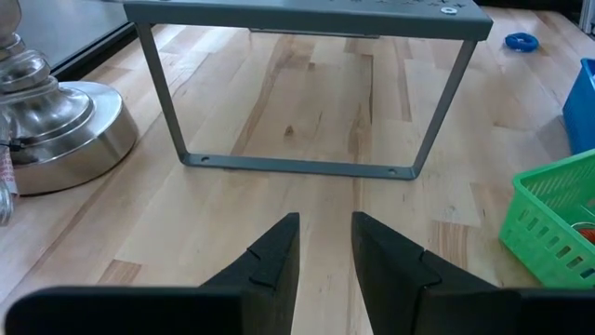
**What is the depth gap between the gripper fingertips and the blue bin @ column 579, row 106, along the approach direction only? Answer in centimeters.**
21.0 cm

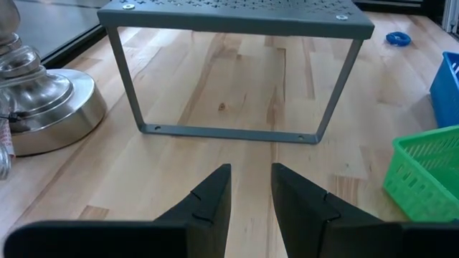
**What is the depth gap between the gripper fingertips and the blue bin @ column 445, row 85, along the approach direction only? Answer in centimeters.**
20.5 cm

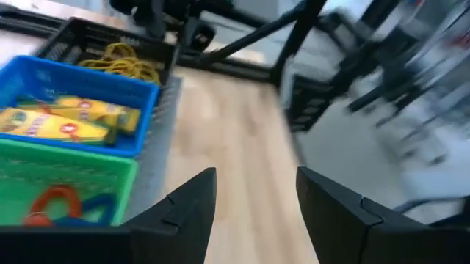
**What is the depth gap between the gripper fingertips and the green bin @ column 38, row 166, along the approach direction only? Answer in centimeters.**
9.9 cm

